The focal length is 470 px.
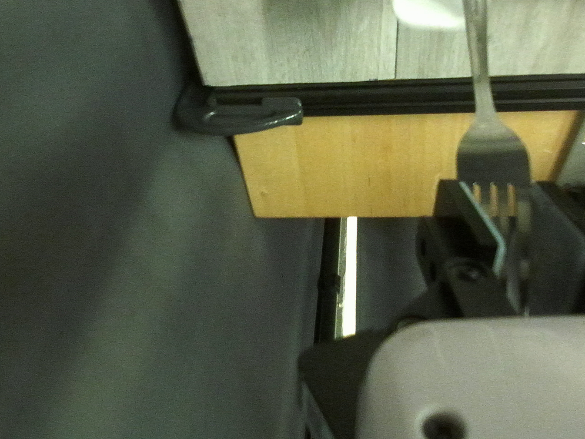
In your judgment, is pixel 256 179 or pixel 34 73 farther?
pixel 256 179

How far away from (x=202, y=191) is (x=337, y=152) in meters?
0.125

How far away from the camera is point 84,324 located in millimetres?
249

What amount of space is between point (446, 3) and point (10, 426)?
0.346m

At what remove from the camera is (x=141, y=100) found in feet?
1.047

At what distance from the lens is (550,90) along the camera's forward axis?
0.342 meters

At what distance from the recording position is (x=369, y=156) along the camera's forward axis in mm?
422

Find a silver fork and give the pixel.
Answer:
(492, 152)

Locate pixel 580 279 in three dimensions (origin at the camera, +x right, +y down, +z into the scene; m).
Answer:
(0.073, 0.015, 0.117)

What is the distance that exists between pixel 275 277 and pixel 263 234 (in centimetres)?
4.9

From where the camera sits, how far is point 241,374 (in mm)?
410

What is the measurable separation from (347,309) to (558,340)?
550 millimetres

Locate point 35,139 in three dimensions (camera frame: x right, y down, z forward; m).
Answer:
(-0.123, -0.038, 0.229)

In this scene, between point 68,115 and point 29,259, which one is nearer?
point 29,259

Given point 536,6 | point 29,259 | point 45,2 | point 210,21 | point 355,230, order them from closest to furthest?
point 29,259 → point 45,2 → point 536,6 → point 210,21 → point 355,230

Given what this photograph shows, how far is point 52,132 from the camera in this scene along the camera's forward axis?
240 millimetres

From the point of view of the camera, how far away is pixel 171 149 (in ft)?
1.161

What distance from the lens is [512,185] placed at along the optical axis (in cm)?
14.8
